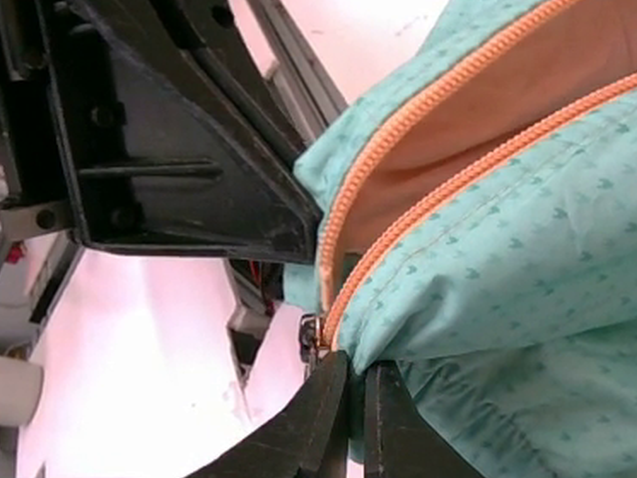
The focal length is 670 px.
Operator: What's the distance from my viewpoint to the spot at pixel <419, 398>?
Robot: ~5.7 in
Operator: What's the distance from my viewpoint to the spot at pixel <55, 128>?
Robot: ~8.7 in
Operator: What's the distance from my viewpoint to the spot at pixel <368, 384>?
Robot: ~4.8 in
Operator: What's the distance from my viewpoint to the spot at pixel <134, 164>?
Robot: ~7.8 in
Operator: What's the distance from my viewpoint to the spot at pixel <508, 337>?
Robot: ~5.4 in
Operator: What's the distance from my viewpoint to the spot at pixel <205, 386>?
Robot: ~19.4 in
